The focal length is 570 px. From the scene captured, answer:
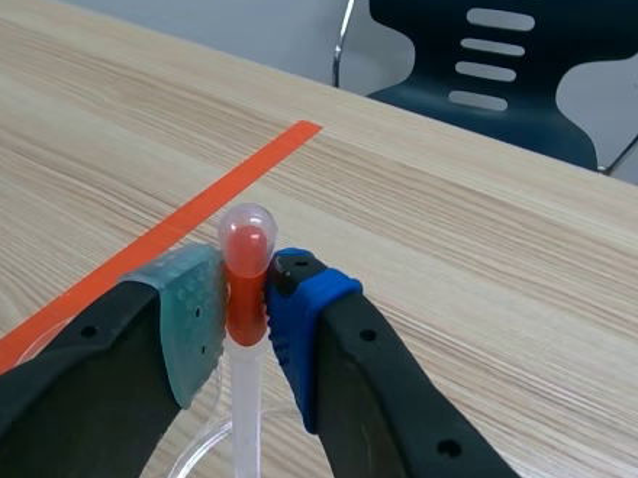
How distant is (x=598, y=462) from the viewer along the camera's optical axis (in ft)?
0.778

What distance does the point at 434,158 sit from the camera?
0.408 m

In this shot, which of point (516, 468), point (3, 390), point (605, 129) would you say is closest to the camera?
point (3, 390)

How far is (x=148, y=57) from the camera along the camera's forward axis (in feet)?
1.664

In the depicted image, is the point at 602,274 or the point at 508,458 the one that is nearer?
the point at 508,458

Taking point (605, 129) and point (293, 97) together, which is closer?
point (293, 97)

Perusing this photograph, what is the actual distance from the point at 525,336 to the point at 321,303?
0.220 metres

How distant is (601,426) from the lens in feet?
0.823

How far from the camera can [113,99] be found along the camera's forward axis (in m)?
0.447

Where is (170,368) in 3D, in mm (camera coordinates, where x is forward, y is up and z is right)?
(101, -23, -27)

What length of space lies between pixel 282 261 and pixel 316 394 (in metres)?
0.028

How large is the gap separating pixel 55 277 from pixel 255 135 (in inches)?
7.13

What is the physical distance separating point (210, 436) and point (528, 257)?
0.208 metres

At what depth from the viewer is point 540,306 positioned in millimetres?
304

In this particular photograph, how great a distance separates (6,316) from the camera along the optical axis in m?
0.274

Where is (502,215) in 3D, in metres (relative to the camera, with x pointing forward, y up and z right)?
(0.363, 0.015, 0.115)

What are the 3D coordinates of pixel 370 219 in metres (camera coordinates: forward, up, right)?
(0.351, 0.012, 0.031)

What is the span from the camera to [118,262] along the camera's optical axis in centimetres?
30.8

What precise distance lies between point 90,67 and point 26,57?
0.063 metres

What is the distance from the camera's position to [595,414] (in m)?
0.255

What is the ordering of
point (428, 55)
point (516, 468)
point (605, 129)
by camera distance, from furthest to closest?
1. point (605, 129)
2. point (428, 55)
3. point (516, 468)

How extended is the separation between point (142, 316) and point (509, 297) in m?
0.254
